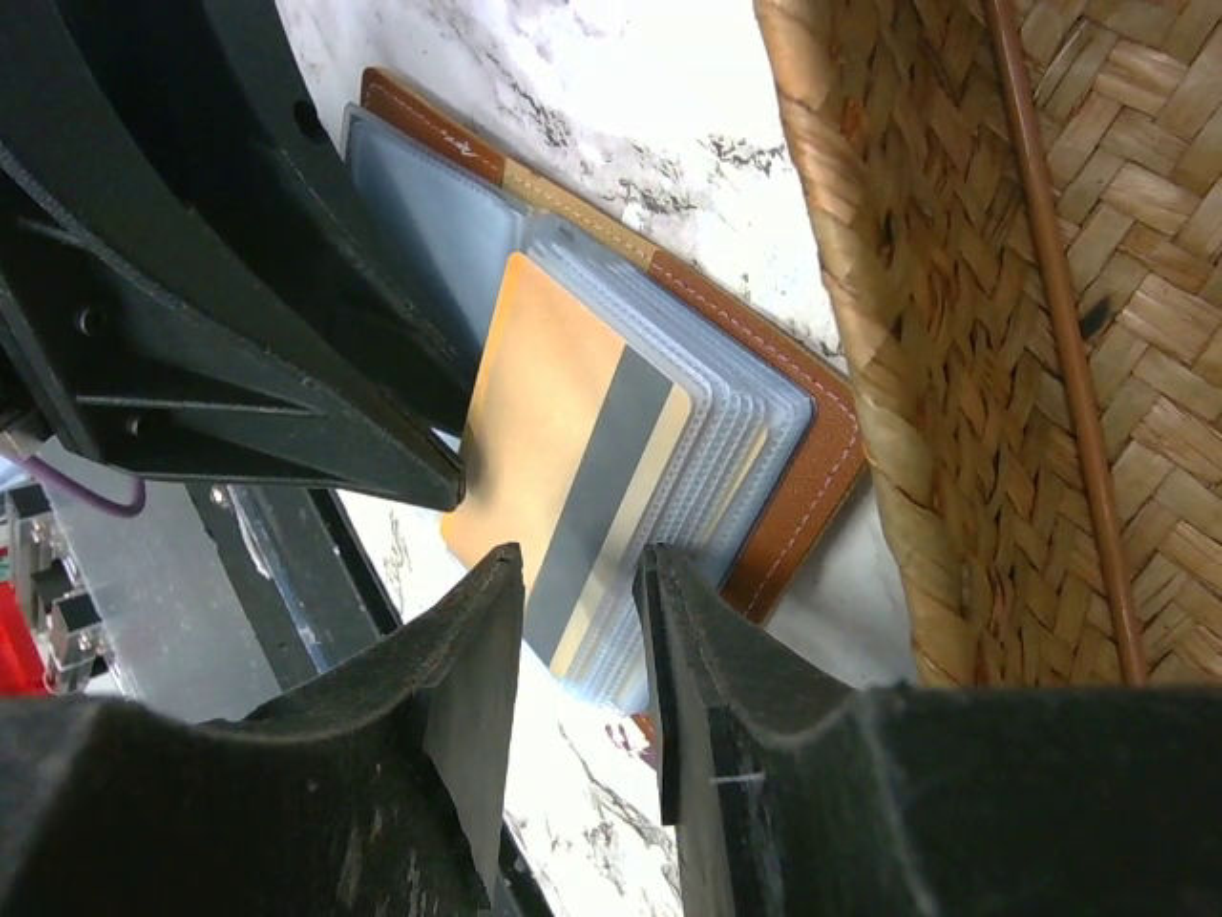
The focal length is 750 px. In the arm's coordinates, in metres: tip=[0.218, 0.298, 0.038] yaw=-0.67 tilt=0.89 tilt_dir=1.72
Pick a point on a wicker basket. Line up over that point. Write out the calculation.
Wicker basket: at (930, 342)
Where the gripper would land: (610, 551)
Gap right in the image: about 0.069 m
Gap up in the image: about 0.052 m
Image right, in the arm's axes = (cos(yaw), sin(yaw)) = (cos(-0.67), sin(-0.67)) = (0.784, -0.621)
Image up, in the arm's axes = (-sin(yaw), cos(yaw)) = (0.621, 0.784)
Move = gap right * image right + gap up * image up = 0.069 * (0.784, -0.621) + 0.052 * (0.621, 0.784) = (0.086, -0.002) m
Goal = tip + move = (0.218, 0.298) + (0.086, -0.002) = (0.304, 0.296) m
Length of the move = sqrt(0.086^2 + (-0.002)^2) = 0.086 m
Lined up before moving (within 0.02 m)? 0.086 >= 0.02, so no
